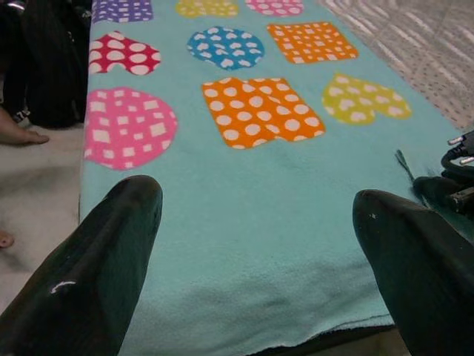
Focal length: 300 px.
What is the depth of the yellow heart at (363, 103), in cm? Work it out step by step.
Physical size ≈ 12.3 cm
Endpoints: (323, 92), (409, 116)
Apparent size = √((409 − 323)² + (116 − 92)²) = 89 px
Distance from the camera = focal length × physical size / apparent size = 300 × 12.3 / 89 = 41.5 cm
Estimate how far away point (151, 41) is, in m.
0.503
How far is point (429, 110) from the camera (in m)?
0.438
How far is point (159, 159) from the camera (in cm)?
33.4
